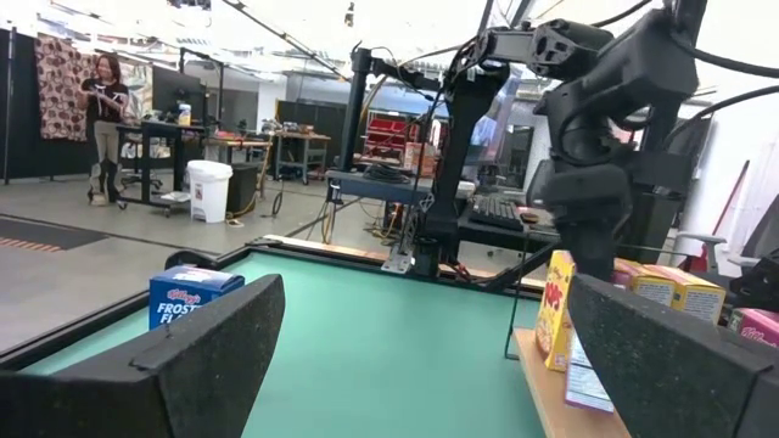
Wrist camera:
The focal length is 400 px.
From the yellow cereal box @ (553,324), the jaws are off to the left as seen in the photo.
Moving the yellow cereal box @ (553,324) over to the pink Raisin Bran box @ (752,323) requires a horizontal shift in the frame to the right.
